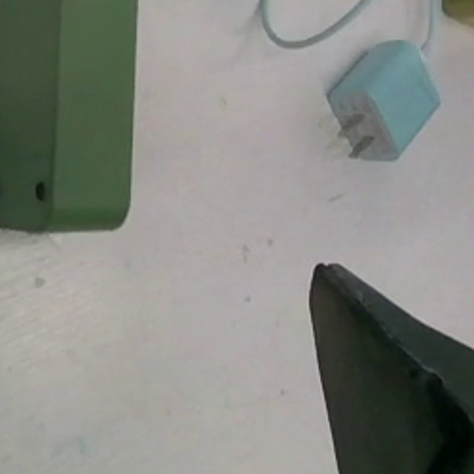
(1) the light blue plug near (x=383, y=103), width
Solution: Somewhere near 5.0 centimeters.
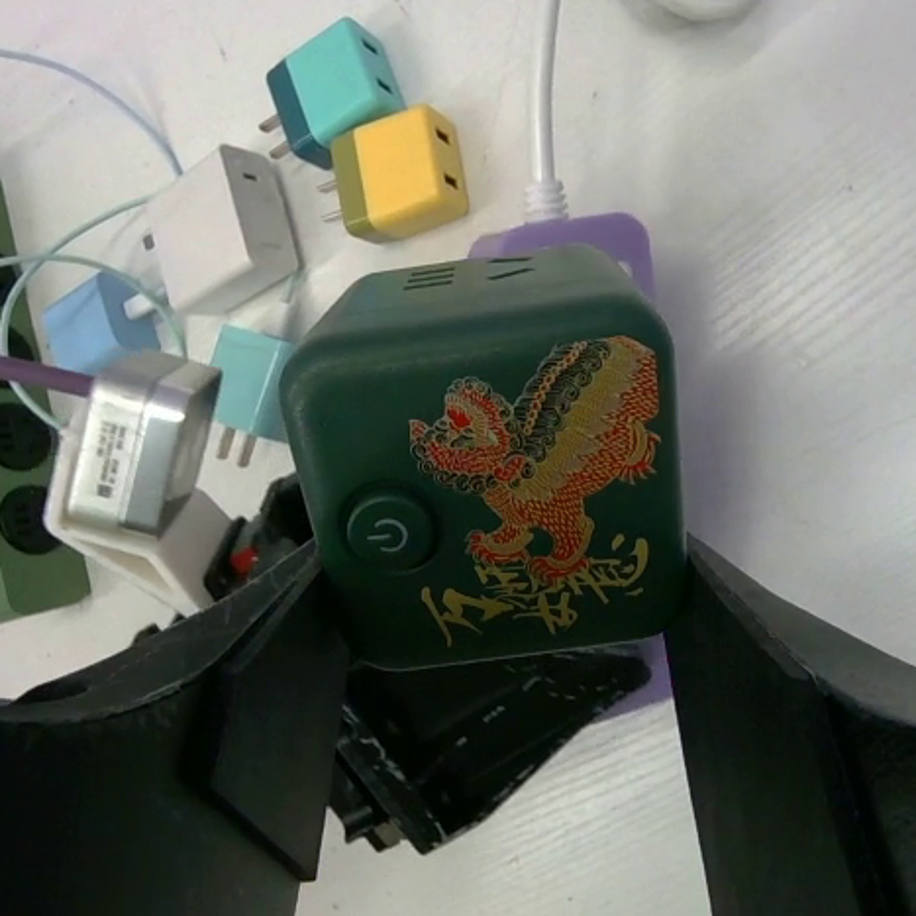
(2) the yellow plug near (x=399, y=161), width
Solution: Somewhere near 4.9 centimeters.
